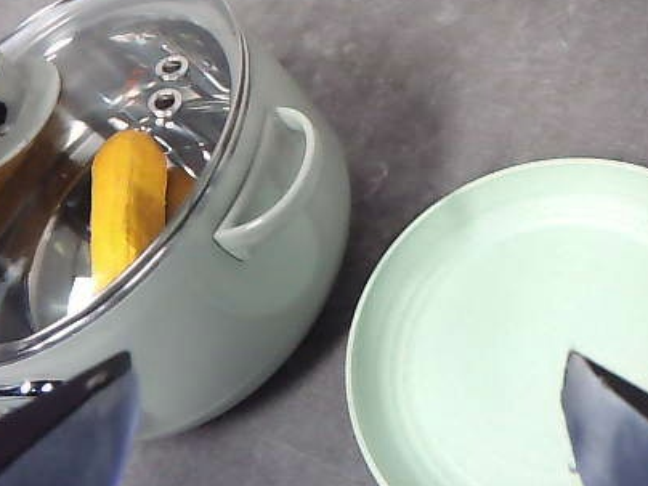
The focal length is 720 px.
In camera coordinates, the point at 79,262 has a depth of 461 millimeters.
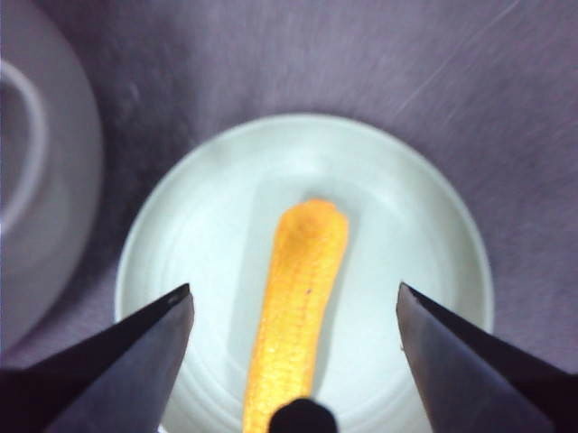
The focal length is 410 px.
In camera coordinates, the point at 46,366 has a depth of 79 millimeters.
